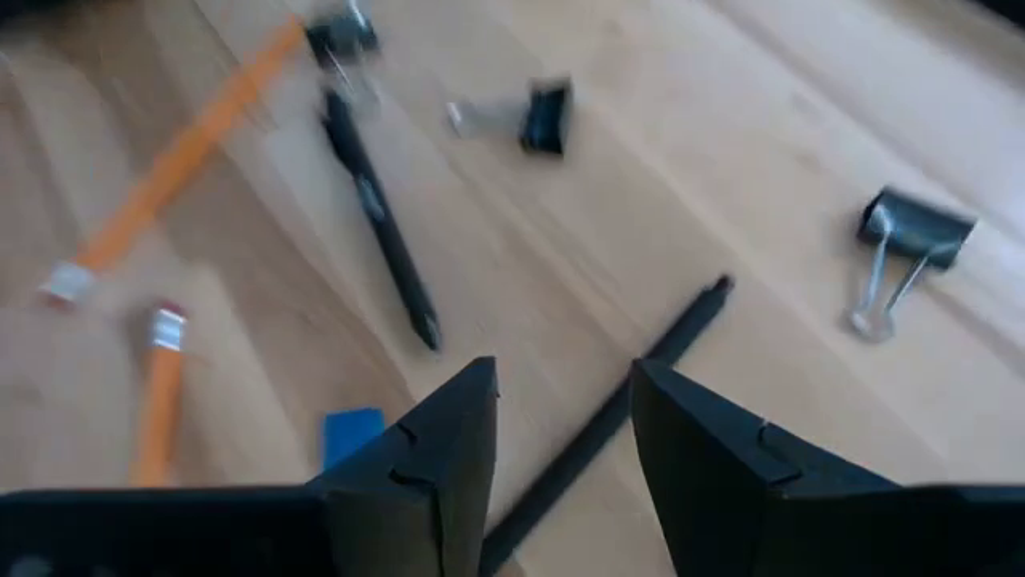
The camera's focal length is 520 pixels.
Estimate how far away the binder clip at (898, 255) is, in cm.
20.4
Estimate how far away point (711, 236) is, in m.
0.213
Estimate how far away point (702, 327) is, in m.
0.196
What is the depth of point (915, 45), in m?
0.247
